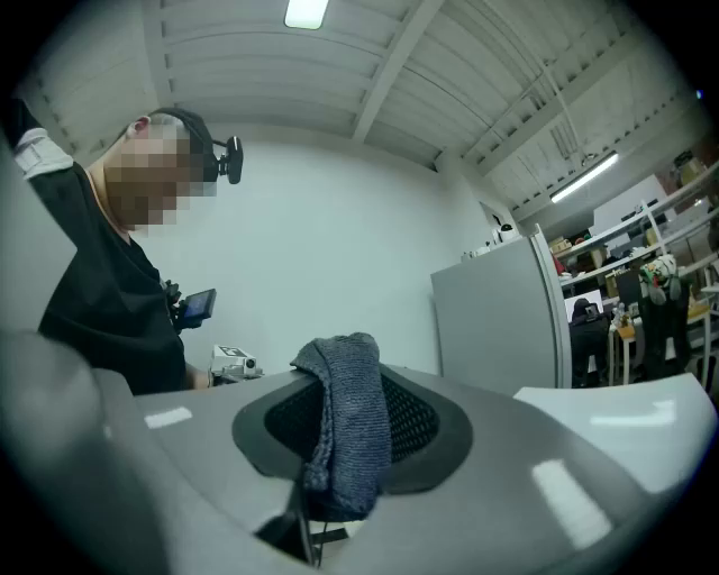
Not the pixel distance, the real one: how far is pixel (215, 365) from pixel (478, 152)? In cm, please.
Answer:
~204.6 centimeters.
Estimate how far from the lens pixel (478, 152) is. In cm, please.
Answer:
~110.3 centimeters.
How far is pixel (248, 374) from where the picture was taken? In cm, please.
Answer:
~20.4 centimeters.
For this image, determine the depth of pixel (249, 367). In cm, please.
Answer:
~21.1 centimeters.
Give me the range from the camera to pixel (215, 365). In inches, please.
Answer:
~7.2 inches.
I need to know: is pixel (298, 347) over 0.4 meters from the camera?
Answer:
Yes.
